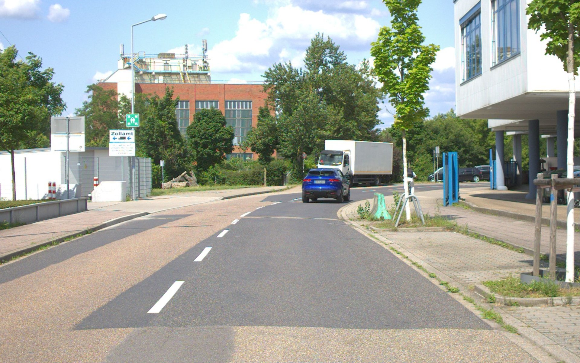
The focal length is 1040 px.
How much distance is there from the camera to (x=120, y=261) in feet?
54.7

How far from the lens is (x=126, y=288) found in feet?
41.7

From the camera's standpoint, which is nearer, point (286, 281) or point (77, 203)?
point (286, 281)

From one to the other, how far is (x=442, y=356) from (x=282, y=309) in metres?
3.01

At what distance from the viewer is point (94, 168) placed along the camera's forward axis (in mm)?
52574

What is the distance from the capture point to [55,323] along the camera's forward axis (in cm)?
987

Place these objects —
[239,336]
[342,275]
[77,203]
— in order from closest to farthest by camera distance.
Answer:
[239,336] < [342,275] < [77,203]

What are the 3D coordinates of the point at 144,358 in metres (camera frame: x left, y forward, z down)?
(1.10, 7.91, 1.37)

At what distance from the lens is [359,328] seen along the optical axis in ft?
31.5

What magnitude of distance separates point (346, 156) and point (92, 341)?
6936 centimetres

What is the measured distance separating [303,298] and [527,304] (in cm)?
249

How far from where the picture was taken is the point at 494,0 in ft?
155

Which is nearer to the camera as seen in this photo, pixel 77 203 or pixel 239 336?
pixel 239 336

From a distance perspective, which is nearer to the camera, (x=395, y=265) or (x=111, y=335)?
(x=111, y=335)

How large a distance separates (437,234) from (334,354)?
16669 mm

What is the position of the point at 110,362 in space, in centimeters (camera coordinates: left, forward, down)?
(132, 767, 136)

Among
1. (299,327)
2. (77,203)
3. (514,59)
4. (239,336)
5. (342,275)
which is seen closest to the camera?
(239,336)

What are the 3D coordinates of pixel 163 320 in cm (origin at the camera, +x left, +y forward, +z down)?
(120, 997, 137)

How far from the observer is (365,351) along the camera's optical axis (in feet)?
27.4

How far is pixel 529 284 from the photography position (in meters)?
12.1

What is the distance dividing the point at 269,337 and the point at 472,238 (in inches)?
573

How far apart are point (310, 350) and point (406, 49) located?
18415 mm

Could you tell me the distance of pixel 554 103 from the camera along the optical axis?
4429 cm
